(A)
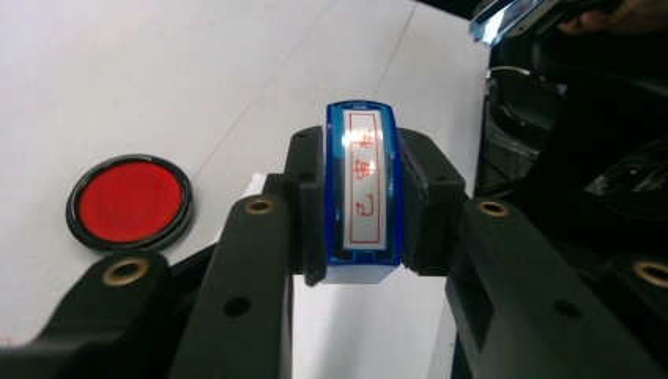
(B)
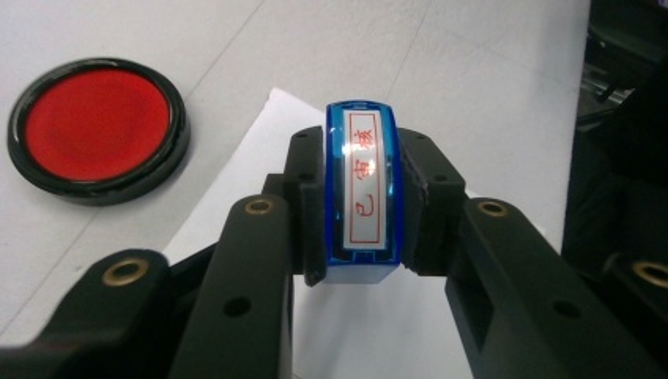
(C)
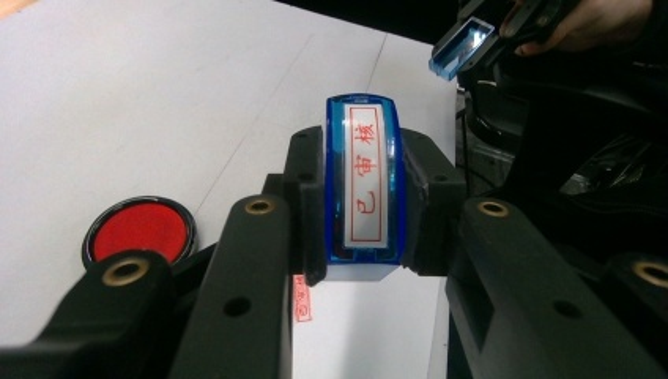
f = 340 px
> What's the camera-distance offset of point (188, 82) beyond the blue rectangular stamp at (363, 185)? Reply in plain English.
9.9 inches more distance.
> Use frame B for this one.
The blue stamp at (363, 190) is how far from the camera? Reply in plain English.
3.8 inches or so.
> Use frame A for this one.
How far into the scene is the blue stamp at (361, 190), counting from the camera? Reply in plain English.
Roughly 3.8 inches from the viewpoint.
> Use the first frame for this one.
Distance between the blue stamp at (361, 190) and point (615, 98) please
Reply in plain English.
About 13.0 inches.
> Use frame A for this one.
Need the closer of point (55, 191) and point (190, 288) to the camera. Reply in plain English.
Looks like point (190, 288).
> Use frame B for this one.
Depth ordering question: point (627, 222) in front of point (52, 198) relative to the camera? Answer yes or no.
no
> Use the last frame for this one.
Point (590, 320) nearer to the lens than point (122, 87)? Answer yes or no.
yes
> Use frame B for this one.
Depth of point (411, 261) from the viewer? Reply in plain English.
Estimated at 3.7 inches.
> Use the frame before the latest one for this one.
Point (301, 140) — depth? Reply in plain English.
I'd estimate 4.2 inches.
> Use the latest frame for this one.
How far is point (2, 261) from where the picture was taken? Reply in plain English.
Looks like 8.4 inches.
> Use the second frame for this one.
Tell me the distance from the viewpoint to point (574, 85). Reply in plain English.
8.4 inches, roughly.
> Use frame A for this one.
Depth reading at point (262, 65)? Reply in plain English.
Around 12.4 inches.
